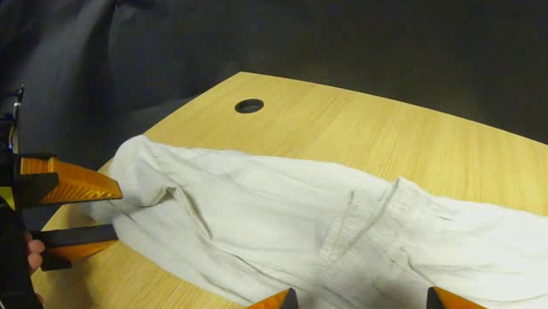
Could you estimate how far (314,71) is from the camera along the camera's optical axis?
1.934ft

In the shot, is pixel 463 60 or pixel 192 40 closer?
pixel 463 60

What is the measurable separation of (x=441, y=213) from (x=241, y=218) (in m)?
0.229

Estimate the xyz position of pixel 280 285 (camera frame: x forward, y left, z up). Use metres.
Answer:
(0.245, 0.001, -0.141)

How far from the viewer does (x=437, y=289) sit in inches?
4.61

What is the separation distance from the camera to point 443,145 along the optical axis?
1.329 feet

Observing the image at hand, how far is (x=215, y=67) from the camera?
67.8 cm

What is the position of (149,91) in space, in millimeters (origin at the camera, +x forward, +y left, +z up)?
(754, 376, 204)

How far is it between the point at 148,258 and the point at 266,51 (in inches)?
20.39

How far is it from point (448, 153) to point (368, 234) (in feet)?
0.805

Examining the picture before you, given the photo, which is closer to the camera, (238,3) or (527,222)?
(527,222)

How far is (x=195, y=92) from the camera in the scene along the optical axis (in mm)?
737

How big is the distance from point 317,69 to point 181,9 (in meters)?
0.373

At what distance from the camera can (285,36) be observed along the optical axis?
1.790ft

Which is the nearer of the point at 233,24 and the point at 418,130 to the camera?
the point at 418,130

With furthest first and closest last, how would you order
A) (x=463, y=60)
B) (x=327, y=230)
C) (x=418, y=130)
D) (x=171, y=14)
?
(x=171, y=14) > (x=418, y=130) > (x=463, y=60) > (x=327, y=230)

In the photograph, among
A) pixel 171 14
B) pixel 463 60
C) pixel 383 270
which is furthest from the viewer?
pixel 171 14

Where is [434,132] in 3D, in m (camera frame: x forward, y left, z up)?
(0.439, -0.280, 0.049)

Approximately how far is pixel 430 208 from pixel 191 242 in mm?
274

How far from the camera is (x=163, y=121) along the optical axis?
22.81 inches

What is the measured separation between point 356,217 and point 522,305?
207 millimetres

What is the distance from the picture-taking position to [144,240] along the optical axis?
0.313 meters

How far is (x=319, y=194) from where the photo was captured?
338 millimetres
